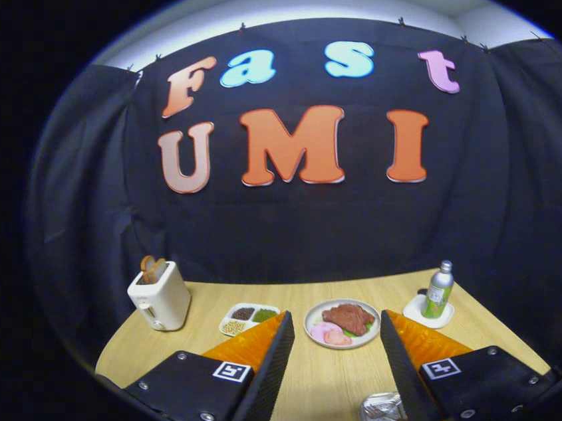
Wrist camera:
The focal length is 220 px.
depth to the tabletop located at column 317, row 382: 12 in
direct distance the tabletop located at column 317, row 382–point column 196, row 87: 47 in
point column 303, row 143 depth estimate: 28 in
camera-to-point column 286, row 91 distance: 27 in
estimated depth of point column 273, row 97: 27 in
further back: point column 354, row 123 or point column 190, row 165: Point column 190, row 165
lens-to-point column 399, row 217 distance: 28 in
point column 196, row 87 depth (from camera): 29 in
